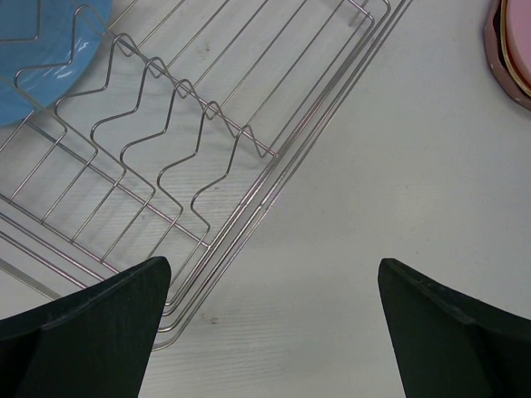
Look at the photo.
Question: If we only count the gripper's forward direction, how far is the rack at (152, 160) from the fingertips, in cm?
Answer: 18 centimetres

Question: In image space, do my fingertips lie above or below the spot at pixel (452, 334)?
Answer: Above

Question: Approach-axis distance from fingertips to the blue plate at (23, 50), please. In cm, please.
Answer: 22 centimetres

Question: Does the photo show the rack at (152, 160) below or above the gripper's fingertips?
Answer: Above

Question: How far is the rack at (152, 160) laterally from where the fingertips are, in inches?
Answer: 5 inches to the left

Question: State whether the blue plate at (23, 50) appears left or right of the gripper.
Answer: Left

